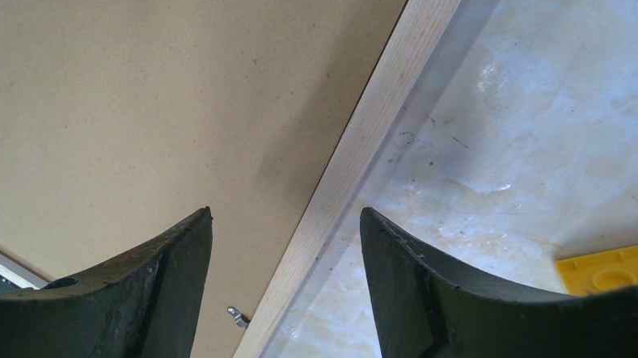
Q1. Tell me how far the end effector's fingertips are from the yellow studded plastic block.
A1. Looks like 13.1 cm.

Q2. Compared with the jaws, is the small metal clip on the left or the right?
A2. Going by the photo, left.

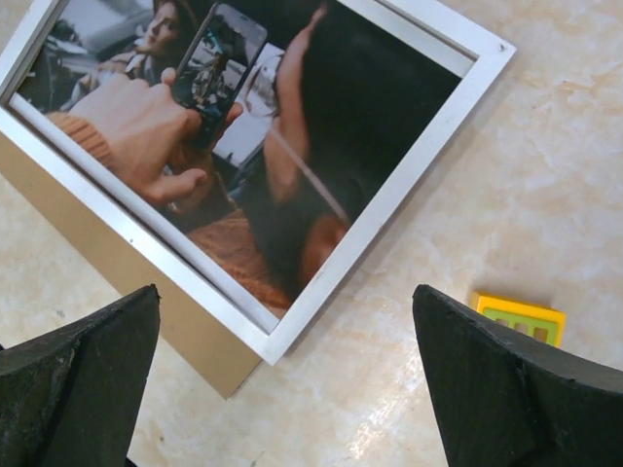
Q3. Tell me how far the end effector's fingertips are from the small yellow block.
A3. Looks like 26.1 cm.

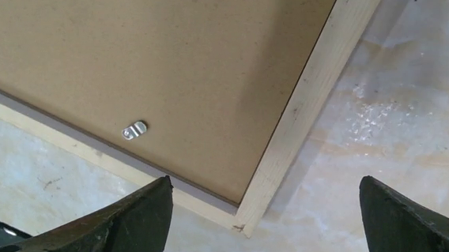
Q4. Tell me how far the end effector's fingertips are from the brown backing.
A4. Looks like 9.5 cm.

